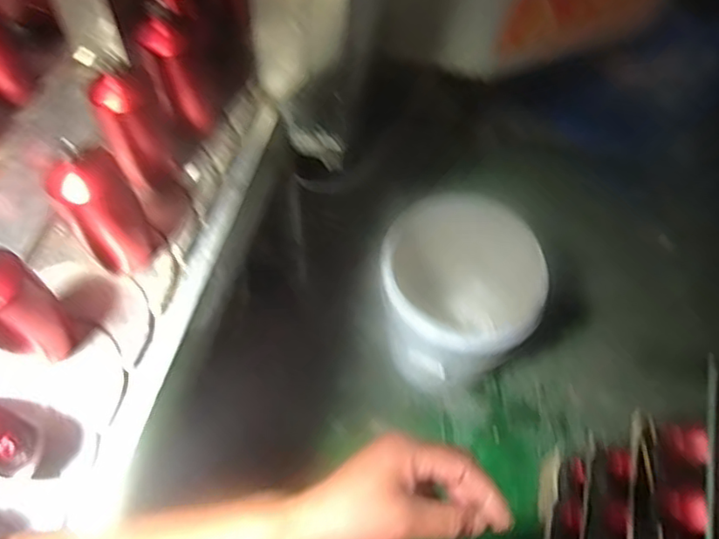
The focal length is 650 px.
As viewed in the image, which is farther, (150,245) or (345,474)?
(150,245)

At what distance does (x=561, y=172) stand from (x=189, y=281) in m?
1.055

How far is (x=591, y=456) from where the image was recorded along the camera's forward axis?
1106 mm

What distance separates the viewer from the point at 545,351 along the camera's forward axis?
151.1 cm

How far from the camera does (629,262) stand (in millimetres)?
1539

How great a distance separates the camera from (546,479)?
4.294ft

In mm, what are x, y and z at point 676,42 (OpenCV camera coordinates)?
(704, -504, 1392)

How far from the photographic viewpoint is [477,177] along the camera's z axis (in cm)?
158.6

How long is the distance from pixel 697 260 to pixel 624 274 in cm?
16.4

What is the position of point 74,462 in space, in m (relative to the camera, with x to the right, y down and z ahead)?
(-0.310, 0.210, 0.726)

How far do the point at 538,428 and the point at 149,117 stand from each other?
0.984 metres

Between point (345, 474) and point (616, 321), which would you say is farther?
point (616, 321)

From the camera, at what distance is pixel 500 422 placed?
1.407 metres

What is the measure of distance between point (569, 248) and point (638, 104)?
0.373 meters

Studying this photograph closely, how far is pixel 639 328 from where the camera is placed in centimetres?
148.8

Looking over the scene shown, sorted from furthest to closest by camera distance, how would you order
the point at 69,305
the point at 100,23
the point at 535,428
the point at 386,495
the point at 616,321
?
1. the point at 616,321
2. the point at 535,428
3. the point at 100,23
4. the point at 69,305
5. the point at 386,495

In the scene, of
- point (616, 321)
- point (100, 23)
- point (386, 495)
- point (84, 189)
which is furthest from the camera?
point (616, 321)

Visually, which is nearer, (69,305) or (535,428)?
(69,305)

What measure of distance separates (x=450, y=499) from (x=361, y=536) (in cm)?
5.8

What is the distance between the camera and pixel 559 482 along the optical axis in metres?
1.237

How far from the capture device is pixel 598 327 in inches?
59.72

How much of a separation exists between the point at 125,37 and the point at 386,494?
806 millimetres

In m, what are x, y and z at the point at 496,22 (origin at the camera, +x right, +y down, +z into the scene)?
(0.220, -0.394, 1.006)
